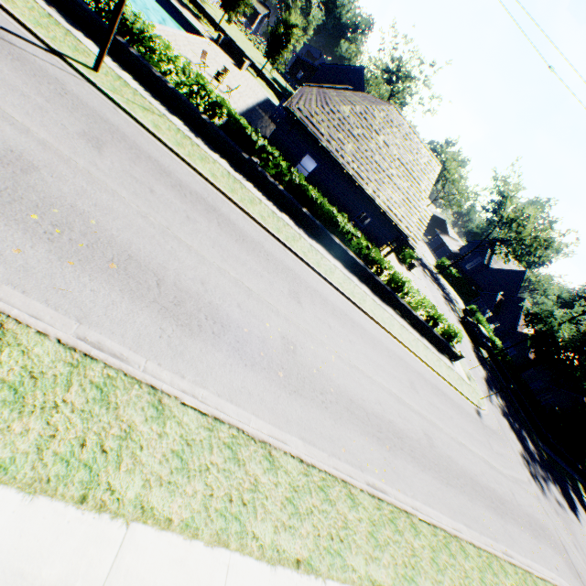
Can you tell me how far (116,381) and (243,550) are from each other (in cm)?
360

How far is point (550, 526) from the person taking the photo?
1650cm

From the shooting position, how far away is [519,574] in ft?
35.6

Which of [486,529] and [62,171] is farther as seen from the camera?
[486,529]

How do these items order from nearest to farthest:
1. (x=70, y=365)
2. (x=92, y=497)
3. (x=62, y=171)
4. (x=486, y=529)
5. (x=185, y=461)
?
(x=92, y=497) < (x=70, y=365) < (x=185, y=461) < (x=62, y=171) < (x=486, y=529)

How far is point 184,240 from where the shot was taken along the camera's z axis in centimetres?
879

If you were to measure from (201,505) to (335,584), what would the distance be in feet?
10.8

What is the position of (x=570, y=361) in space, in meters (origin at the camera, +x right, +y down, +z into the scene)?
(29.68, 7.29, 31.30)

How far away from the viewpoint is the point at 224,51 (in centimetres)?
3247

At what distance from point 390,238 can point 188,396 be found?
694 inches

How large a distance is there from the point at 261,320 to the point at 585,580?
74.1 feet

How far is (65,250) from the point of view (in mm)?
5992

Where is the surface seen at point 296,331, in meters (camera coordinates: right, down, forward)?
(0.11, 1.34, 10.09)

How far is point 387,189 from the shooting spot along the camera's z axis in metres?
18.9

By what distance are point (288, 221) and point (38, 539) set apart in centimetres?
1408

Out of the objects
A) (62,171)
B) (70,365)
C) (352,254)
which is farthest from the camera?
(352,254)

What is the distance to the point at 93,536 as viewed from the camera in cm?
385

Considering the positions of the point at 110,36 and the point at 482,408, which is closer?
the point at 110,36

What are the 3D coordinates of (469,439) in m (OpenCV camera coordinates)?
(9.39, 7.78, 15.61)

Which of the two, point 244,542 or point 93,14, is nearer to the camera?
point 244,542

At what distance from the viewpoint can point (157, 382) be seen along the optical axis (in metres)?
5.61

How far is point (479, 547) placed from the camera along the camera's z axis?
10.1 m

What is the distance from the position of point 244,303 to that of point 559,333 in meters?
36.2
